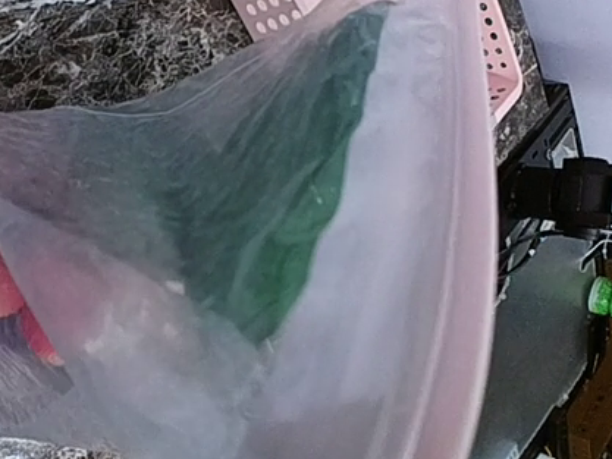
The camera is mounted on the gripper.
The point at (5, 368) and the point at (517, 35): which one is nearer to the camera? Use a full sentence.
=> In the depth comparison of the point at (5, 368) and the point at (517, 35), the closer one is the point at (5, 368).
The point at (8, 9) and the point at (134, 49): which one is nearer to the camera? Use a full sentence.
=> In the depth comparison of the point at (8, 9) and the point at (134, 49), the closer one is the point at (8, 9).
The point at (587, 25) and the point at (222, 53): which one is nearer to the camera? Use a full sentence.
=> In the depth comparison of the point at (587, 25) and the point at (222, 53), the closer one is the point at (222, 53).
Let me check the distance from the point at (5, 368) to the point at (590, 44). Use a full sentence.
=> Taking depth into account, the point at (5, 368) and the point at (590, 44) are 75.4 centimetres apart.
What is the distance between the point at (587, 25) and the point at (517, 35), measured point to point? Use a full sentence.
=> The vector from the point at (587, 25) to the point at (517, 35) has a length of 12.7 centimetres.
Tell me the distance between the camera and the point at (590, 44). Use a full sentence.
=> The camera sees the point at (590, 44) at a depth of 59.7 centimetres.
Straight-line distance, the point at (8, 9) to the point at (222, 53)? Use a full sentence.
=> distance from the point at (8, 9) to the point at (222, 53) is roughly 15.3 centimetres
